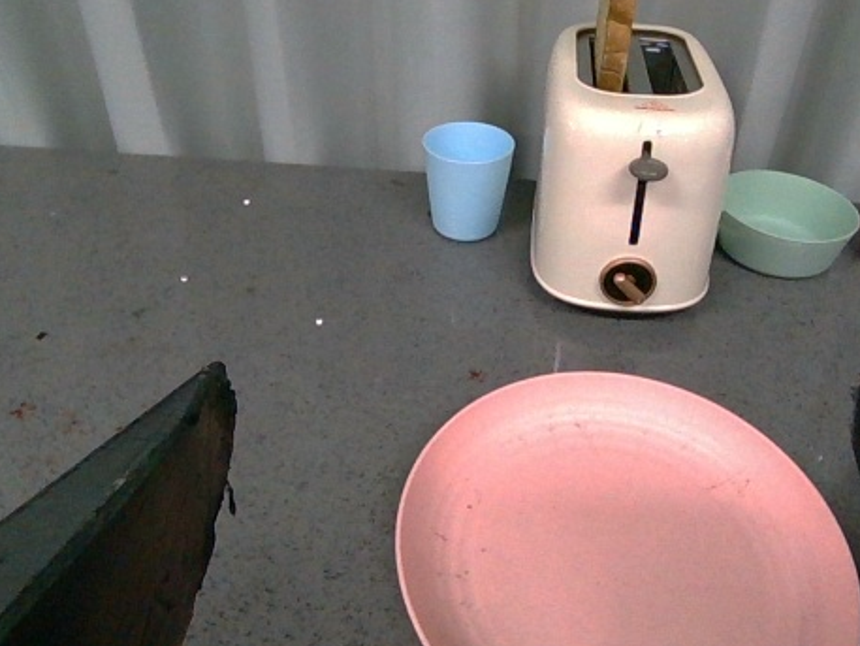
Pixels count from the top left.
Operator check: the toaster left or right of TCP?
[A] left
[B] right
B
